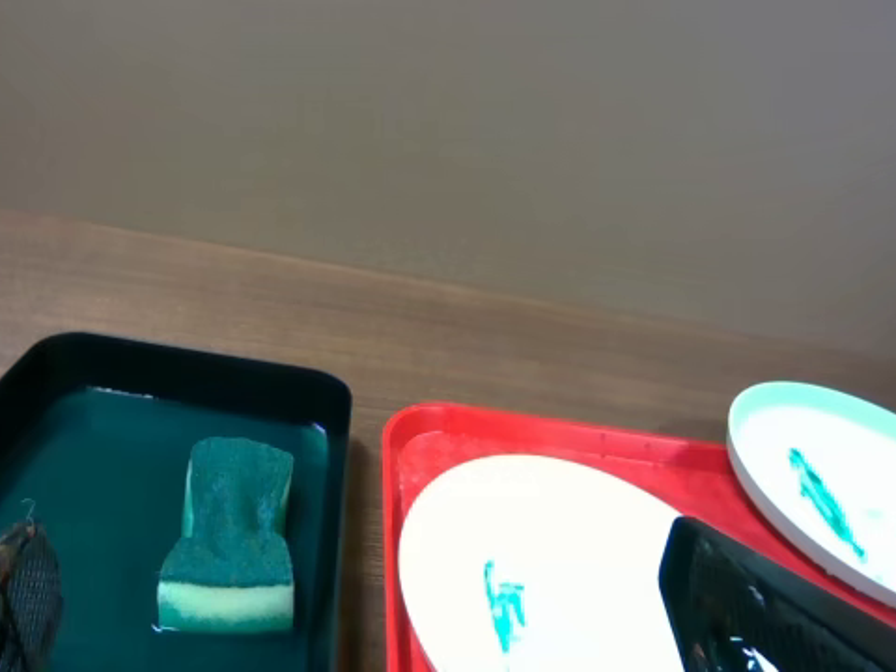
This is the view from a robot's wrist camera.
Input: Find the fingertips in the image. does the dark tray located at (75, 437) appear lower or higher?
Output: higher
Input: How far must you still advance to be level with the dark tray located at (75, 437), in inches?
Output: 8.2 in
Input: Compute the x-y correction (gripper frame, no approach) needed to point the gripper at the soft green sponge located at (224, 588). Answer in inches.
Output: left 2.1 in; down 5.0 in
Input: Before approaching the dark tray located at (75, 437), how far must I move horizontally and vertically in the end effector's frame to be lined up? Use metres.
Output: left 0.160 m; down 0.127 m
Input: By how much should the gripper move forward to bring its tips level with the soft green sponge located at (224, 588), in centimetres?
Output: 10.3 cm
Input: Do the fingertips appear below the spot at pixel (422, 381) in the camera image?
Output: yes
